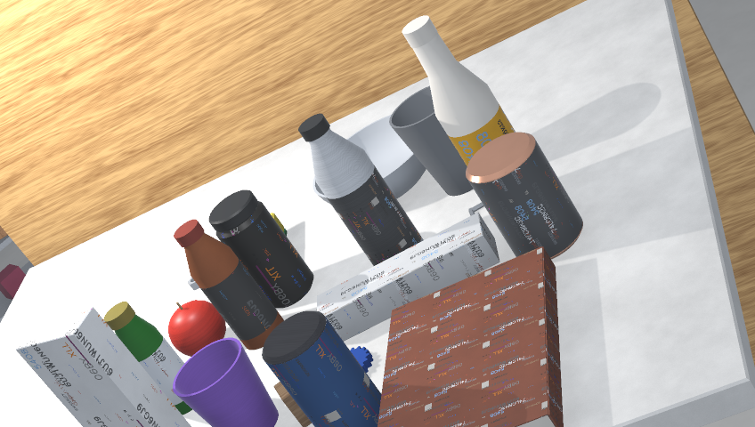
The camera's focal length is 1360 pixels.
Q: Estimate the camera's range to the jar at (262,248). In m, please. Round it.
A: 1.5 metres
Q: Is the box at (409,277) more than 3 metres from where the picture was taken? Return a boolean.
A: False
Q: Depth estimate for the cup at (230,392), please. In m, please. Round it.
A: 1.3 metres
